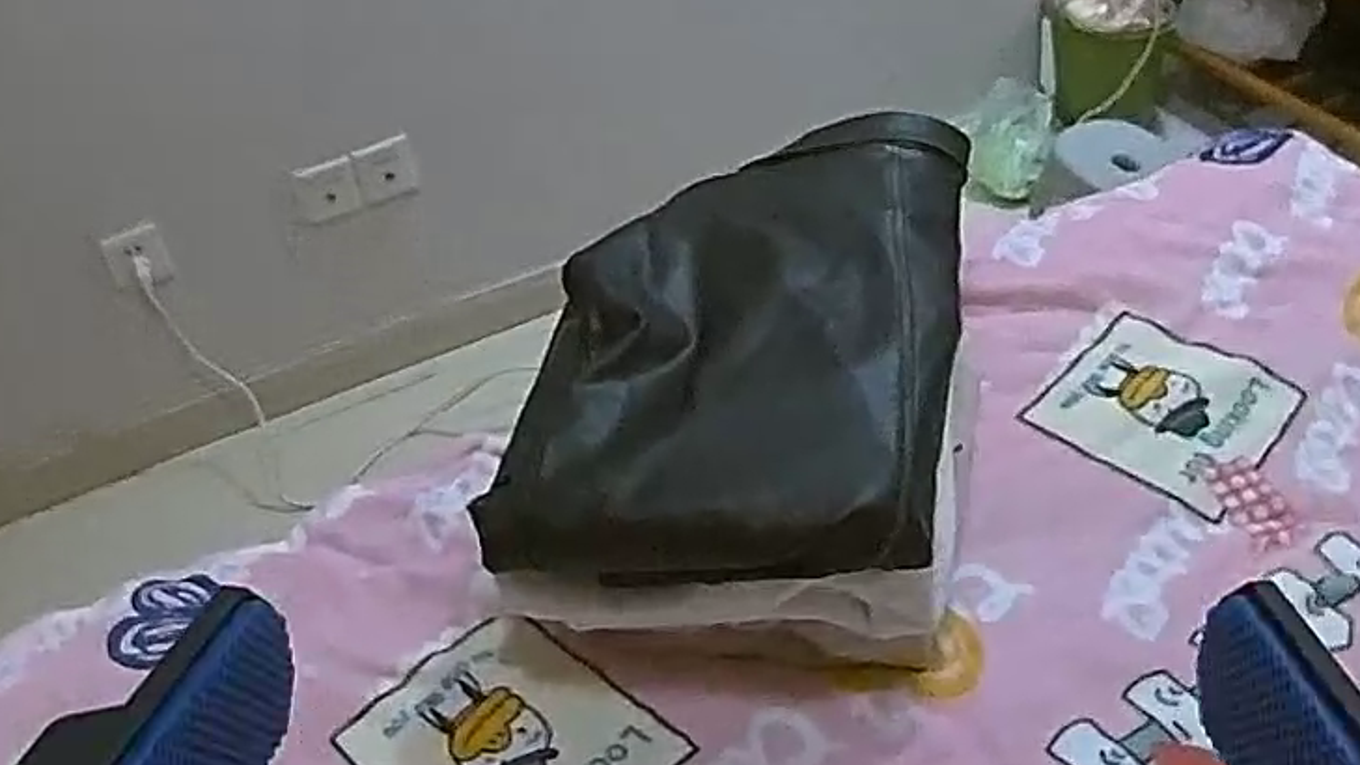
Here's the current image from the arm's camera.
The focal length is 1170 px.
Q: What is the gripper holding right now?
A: The gripper isn't holding anything; its two blue fingers are apart.
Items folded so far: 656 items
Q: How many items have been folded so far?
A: 656 items have been folded so far.
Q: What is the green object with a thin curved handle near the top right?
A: It looks like a green bucket.
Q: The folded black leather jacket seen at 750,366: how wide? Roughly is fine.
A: 282 mm
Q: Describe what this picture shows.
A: A folded, shiny dark item lies on top of something pale on a pink patterned cloth, beside a wall with electrical outlets.
